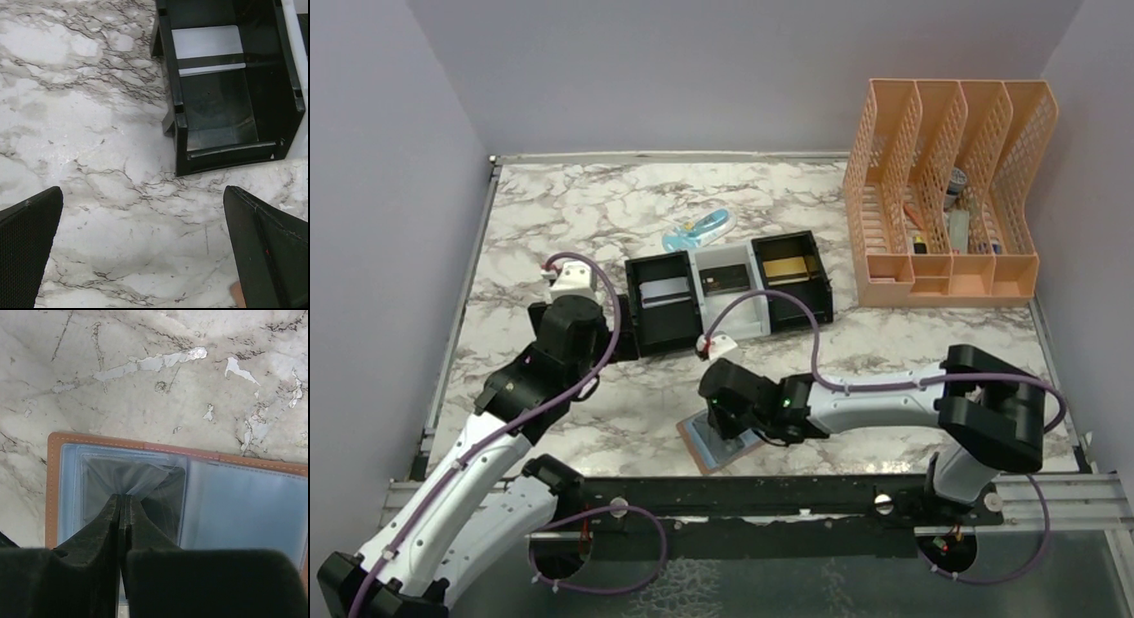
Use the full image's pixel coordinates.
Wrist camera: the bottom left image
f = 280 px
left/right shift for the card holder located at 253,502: 7 centimetres to the right
